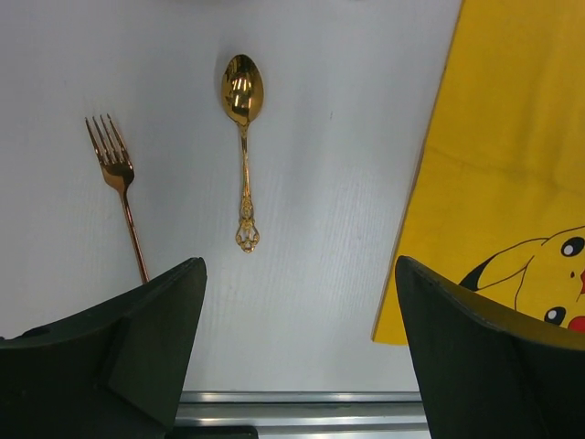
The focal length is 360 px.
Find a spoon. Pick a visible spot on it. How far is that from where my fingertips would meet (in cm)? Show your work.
Where the fingertips would meet: pixel (299, 266), depth ≈ 14.9 cm
Spoon: pixel (242, 89), depth ≈ 28.0 cm
Ahead = object depth - fingertip depth = 28.0 - 14.9 = 13.1 cm
Right of the fingertips ≈ -4.4 cm
Down from the fingertips ≈ -12.2 cm
Straight-line distance = sqrt(ahead^2 + right^2 + down^2) = sqrt(13.1^2 + (-4.4)^2 + (-12.2)^2) = 18.4 cm
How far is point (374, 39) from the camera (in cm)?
31.2
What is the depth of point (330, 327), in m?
0.36
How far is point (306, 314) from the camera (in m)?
0.35
